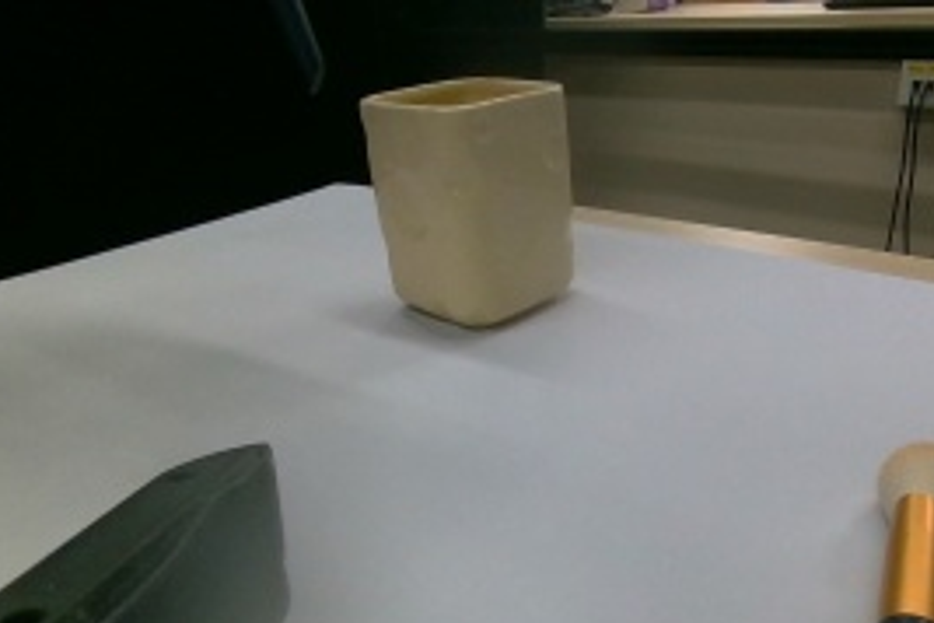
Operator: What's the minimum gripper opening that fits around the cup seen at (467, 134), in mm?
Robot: roughly 95 mm
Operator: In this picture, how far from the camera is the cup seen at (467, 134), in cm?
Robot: roughly 33.6 cm
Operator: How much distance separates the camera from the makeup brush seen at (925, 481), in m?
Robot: roughly 0.223 m
